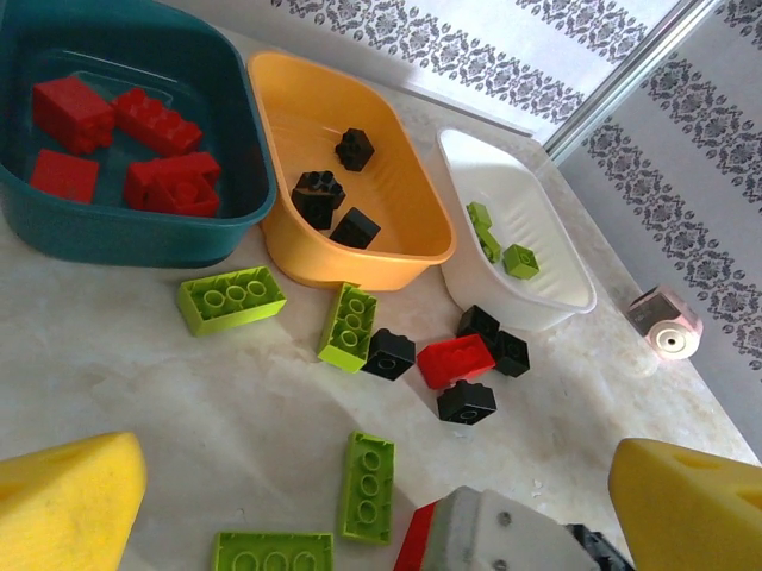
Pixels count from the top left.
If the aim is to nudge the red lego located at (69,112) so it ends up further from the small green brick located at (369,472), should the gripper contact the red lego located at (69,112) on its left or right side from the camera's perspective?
right
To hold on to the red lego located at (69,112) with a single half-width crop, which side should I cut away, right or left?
right
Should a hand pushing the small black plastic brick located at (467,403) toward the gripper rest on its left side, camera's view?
no
